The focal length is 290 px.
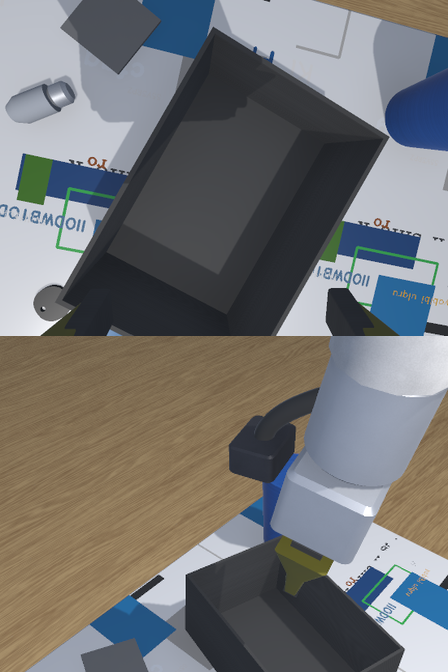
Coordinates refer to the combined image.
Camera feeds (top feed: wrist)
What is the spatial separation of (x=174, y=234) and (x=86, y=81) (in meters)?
0.135

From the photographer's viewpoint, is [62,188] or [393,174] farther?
[393,174]

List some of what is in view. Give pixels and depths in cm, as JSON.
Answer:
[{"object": "plug", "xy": [40, 101], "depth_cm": 19.5}, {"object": "key", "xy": [49, 303], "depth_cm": 21.9}, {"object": "tile", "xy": [111, 24], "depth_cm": 21.4}, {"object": "bin", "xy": [225, 209], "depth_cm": 22.8}, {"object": "cup", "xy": [439, 111], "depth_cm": 18.0}]

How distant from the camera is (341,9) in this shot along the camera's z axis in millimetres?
233

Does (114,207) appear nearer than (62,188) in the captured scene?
Yes

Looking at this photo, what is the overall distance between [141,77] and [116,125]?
4.1 cm

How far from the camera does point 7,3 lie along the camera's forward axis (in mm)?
208

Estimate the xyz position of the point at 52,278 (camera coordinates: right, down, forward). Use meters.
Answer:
(-0.134, 0.086, 0.221)

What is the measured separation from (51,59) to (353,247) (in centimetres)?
28.4

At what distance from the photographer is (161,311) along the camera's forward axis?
18.7cm

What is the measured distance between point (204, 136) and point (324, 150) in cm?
9.5

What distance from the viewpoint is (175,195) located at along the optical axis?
22.4cm

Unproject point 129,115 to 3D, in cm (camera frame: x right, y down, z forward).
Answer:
(-7.3, -4.1, 22.1)

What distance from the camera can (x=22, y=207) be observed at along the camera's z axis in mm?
216

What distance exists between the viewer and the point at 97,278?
18.3 cm

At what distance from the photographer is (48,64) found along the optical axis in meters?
0.213

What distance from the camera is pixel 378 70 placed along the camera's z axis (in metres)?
0.238
